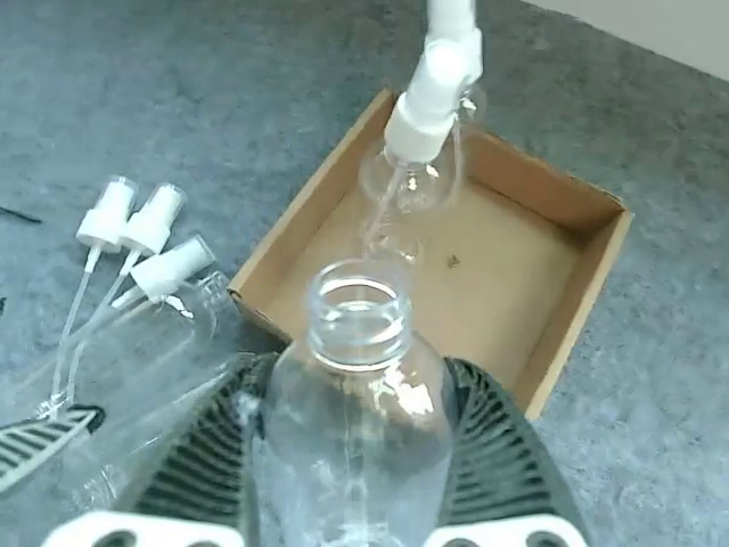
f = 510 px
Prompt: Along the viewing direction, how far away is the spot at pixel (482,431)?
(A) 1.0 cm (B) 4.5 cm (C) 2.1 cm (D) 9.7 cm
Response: (D)

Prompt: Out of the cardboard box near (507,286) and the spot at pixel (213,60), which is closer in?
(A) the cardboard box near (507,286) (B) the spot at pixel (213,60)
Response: (A)

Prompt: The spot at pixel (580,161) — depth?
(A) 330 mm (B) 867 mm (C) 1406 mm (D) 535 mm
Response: (A)

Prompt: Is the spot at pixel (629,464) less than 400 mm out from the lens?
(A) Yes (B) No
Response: (A)

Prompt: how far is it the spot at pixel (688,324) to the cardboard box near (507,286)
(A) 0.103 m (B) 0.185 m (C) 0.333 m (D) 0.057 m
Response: (A)

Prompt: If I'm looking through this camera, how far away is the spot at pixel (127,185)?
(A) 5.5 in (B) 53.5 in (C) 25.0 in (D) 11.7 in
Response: (D)

